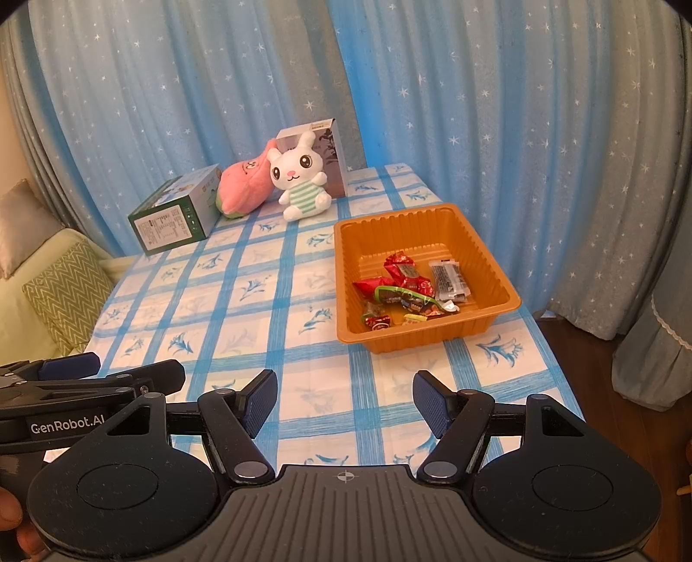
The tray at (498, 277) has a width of 21.9 centimeters.
